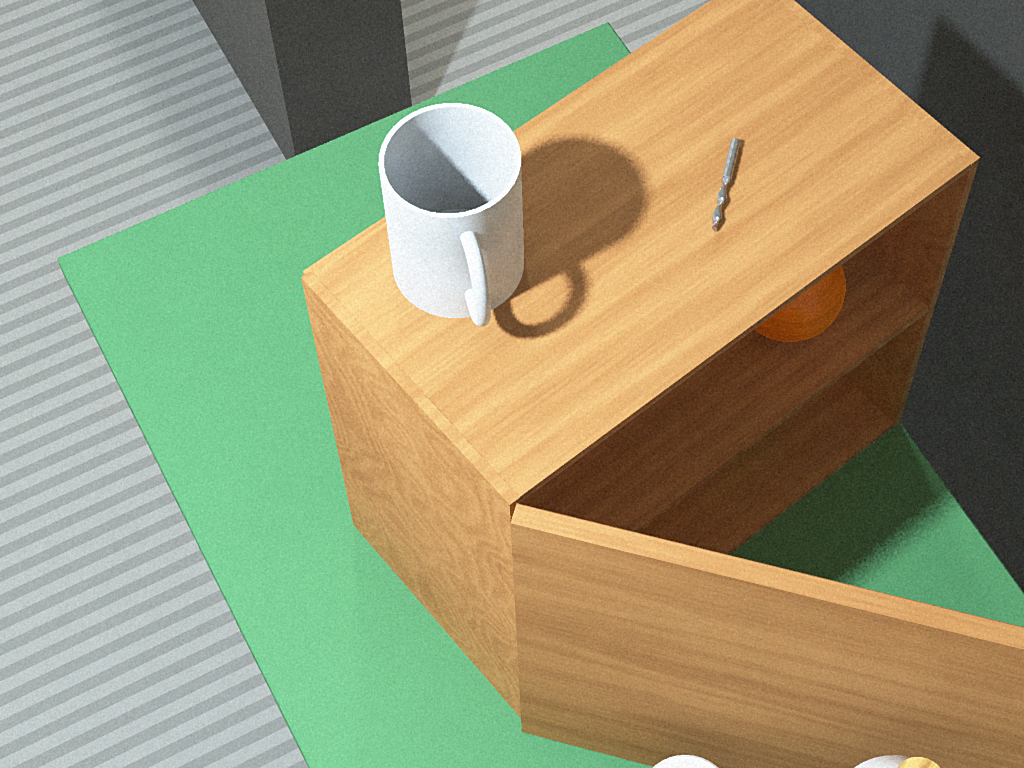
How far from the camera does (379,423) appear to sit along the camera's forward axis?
4.355 feet

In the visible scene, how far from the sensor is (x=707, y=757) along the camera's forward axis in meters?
1.43

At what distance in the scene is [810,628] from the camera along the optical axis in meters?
1.19

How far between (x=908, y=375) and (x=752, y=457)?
0.476ft

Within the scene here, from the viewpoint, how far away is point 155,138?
2723 mm

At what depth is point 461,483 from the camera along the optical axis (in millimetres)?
1246

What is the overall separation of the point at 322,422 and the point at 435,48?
1266mm

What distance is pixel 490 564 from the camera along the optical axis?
1.30m

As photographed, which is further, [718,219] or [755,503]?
[755,503]

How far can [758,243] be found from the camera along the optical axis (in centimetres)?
127.8

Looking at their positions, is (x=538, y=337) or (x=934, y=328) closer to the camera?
(x=538, y=337)

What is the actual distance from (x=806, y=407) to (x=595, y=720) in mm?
352

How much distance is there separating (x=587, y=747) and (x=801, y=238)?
441 millimetres

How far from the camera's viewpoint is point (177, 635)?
2345 mm

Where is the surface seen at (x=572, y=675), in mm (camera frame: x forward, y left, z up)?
(1363, -42, -203)

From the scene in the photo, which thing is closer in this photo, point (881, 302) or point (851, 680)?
point (851, 680)

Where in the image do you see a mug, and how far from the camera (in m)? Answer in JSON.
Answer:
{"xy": [452, 179], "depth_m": 1.265}

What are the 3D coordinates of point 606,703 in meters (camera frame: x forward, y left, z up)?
(1.391, -0.067, -0.227)
